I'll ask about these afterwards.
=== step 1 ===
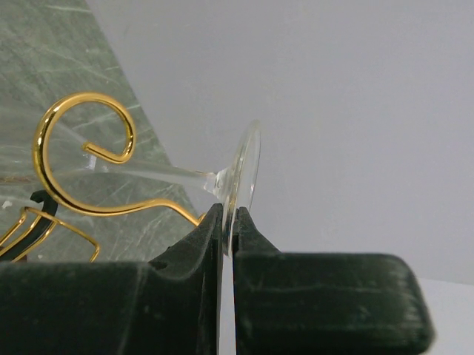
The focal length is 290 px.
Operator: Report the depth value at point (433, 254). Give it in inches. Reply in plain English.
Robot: Point (433, 254) has a depth from the camera of 19.2 in.
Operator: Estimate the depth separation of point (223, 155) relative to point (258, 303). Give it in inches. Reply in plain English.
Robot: Point (223, 155) sits deeper in the scene than point (258, 303), by 19.4 in.
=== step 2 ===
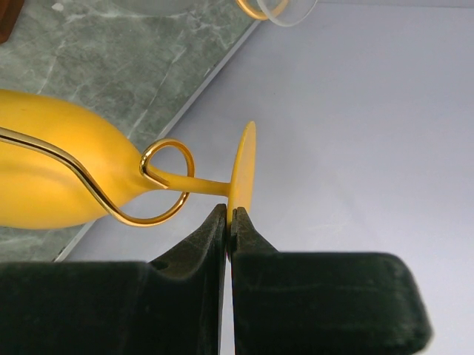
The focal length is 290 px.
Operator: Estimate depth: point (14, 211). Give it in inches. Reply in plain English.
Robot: From the lens, point (14, 211) is about 5.9 in away.
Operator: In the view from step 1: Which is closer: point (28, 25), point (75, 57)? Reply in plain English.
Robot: For point (28, 25) versus point (75, 57), closer to the camera is point (28, 25).
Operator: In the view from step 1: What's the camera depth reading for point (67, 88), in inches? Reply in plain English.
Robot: In camera coordinates, point (67, 88) has a depth of 15.1 in.
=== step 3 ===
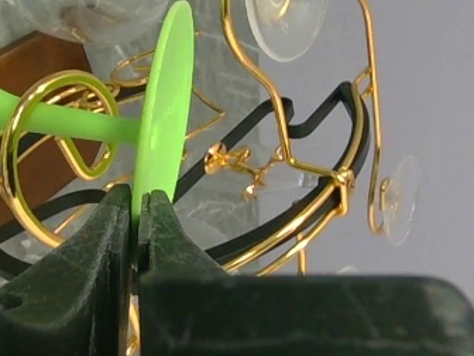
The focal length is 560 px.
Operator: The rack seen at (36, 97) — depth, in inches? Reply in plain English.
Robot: The camera is separated from the rack seen at (36, 97) by 6.0 in.
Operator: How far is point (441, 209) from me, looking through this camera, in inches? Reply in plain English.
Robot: The range from the camera to point (441, 209) is 26.1 in.
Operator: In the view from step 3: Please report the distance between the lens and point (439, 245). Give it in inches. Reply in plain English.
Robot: The distance from the camera to point (439, 245) comes out to 26.5 in.
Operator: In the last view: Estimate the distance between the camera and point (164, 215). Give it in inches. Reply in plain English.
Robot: In camera coordinates, point (164, 215) has a depth of 4.7 in.
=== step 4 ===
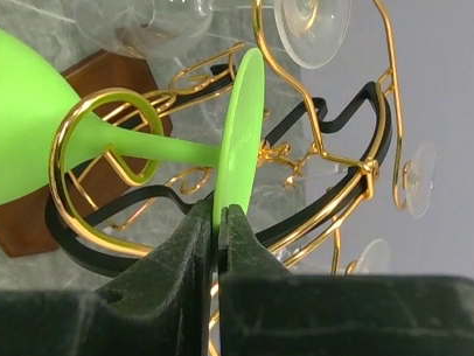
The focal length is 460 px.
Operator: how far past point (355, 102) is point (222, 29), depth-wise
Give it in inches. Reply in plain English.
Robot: Relative to the camera, point (222, 29) is deeper than point (355, 102) by 8.7 in.
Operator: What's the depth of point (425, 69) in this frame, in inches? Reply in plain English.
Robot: The range from the camera to point (425, 69) is 23.4 in.
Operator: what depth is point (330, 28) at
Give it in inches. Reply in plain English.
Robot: In this image, the depth of point (330, 28) is roughly 9.5 in.
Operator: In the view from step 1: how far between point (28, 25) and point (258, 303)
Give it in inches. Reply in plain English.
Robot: The segment joining point (28, 25) and point (258, 303) has a length of 17.4 in.
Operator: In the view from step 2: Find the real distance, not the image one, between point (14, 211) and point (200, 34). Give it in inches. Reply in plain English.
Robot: The Euclidean distance from point (14, 211) to point (200, 34) measures 14.9 in.
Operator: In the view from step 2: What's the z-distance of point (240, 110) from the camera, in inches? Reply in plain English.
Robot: Point (240, 110) appears at a camera distance of 18.9 in.
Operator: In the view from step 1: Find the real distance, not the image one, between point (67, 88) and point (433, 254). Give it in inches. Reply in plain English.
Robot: Between point (67, 88) and point (433, 254), the distance is 24.4 in.
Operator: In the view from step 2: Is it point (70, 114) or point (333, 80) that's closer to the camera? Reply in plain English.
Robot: Weighing point (70, 114) against point (333, 80) for camera distance, the nearer is point (70, 114).
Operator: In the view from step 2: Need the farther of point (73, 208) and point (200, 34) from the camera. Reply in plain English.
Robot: Of the two, point (73, 208) and point (200, 34), the farther is point (200, 34).
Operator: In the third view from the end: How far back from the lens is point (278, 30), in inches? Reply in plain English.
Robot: The camera sees point (278, 30) at a depth of 21.5 in.
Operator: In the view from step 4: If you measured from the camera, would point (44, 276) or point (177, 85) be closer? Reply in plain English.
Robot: When point (44, 276) and point (177, 85) are compared by distance to the camera, the closer is point (44, 276).
